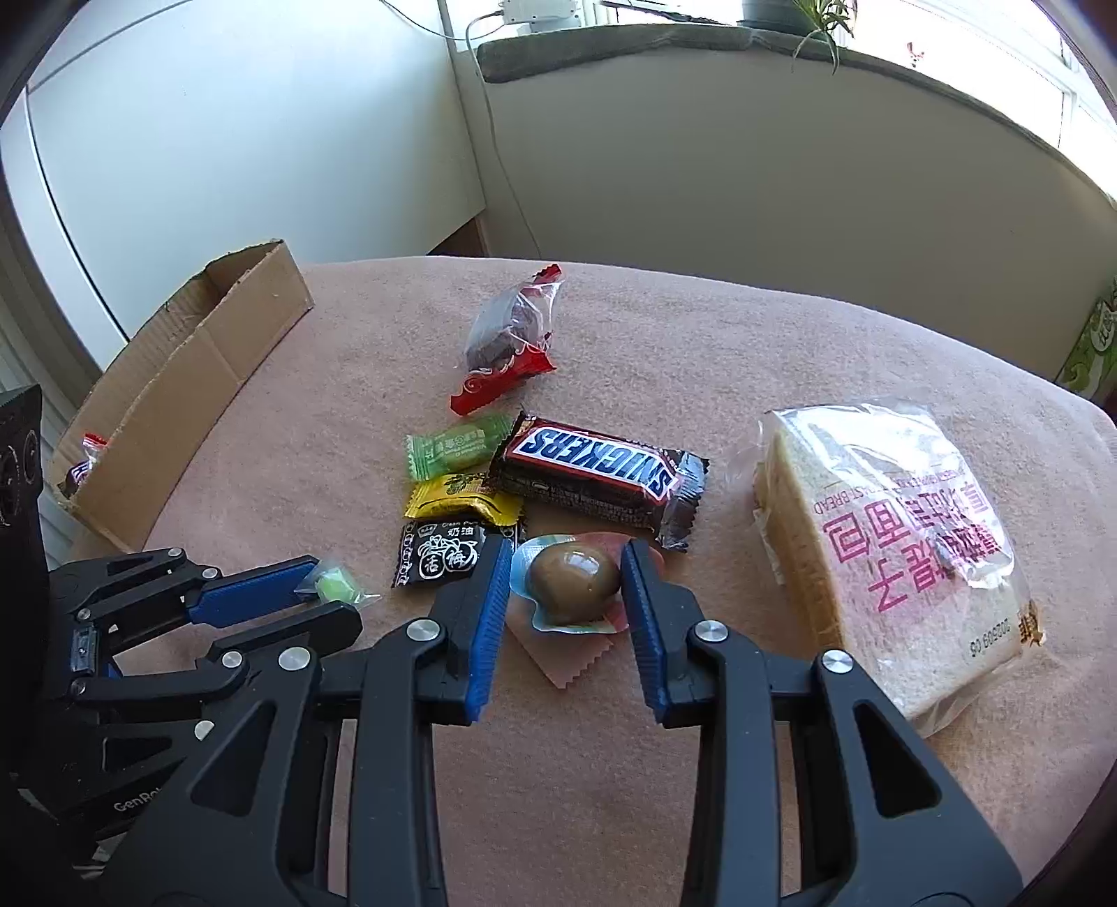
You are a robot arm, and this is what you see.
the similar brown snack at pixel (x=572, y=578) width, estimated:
2.4 cm.
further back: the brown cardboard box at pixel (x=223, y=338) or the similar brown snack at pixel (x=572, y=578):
The brown cardboard box.
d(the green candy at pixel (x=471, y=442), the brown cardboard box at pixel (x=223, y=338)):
20.7 cm.
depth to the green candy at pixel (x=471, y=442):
17.6 cm.
